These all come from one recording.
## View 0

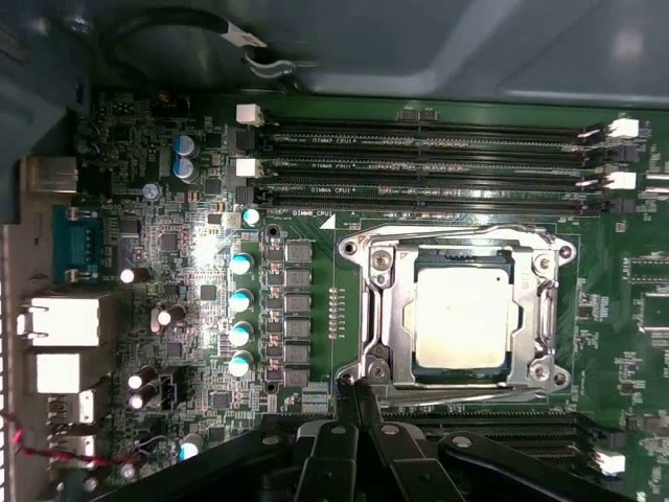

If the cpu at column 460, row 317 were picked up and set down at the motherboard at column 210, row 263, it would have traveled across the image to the left.
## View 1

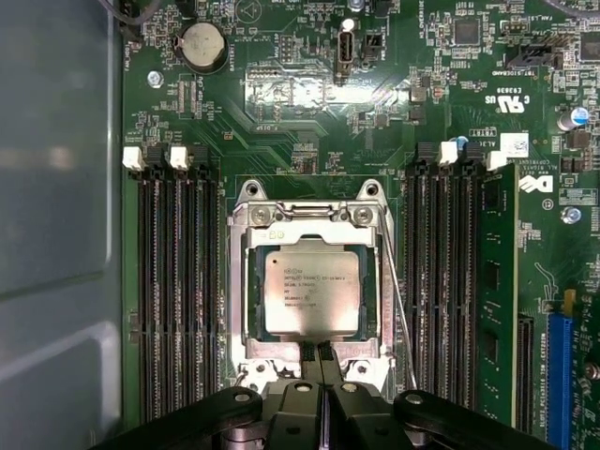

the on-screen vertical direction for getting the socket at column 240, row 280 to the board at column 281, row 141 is up
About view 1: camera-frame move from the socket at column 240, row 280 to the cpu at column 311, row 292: 3.3 centimetres right, 0.4 centimetres down and 0.8 centimetres back
